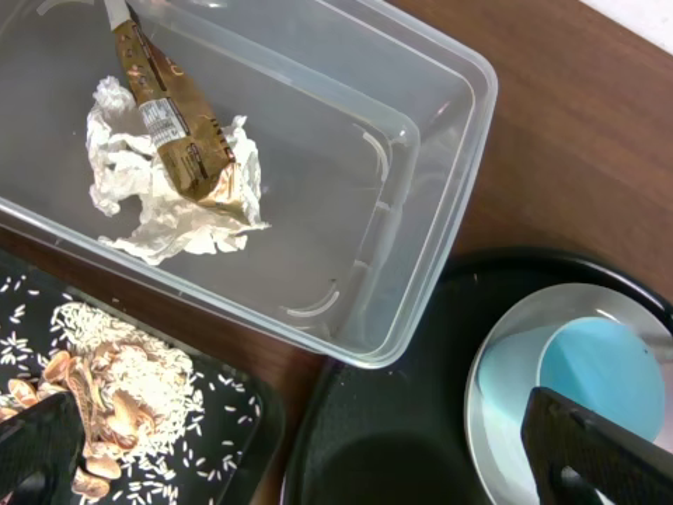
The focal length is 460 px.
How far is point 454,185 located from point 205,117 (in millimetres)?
154

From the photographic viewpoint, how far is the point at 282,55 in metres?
0.337

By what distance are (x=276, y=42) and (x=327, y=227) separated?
13.9cm

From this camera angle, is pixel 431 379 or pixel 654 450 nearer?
pixel 654 450

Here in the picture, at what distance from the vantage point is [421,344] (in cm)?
33.0

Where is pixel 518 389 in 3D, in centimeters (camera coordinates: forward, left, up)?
(28.7, -11.1, -8.4)

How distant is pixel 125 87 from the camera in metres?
0.307

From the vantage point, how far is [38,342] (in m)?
0.267

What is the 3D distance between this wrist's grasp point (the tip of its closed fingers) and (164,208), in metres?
0.199

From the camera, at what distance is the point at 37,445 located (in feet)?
0.251

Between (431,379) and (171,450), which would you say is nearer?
(171,450)

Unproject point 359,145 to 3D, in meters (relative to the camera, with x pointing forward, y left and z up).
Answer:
(0.346, -0.017, 0.081)

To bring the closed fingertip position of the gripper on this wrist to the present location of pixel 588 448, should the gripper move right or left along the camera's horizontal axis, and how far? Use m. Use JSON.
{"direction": "right", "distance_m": 0.049}

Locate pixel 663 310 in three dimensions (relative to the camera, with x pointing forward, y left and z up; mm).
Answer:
(363, -250, -45)

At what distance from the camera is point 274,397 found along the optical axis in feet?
0.981

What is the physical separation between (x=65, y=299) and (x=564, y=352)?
32.0 cm

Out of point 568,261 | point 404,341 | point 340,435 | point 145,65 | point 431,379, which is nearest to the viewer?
point 404,341

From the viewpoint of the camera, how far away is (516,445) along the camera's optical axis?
12.98 inches

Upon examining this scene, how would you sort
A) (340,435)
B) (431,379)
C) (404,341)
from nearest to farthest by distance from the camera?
1. (404,341)
2. (340,435)
3. (431,379)

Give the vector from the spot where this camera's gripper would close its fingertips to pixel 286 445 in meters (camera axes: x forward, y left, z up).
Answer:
(0.203, 0.026, -0.093)

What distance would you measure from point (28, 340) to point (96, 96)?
15.9cm

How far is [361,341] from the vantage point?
0.268 m

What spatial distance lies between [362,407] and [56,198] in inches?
9.73

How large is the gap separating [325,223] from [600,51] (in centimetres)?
31.4

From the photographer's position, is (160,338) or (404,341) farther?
(160,338)

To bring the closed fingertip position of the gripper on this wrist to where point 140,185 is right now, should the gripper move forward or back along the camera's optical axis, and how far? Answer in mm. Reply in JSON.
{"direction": "forward", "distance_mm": 167}

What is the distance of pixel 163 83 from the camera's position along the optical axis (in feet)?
0.897
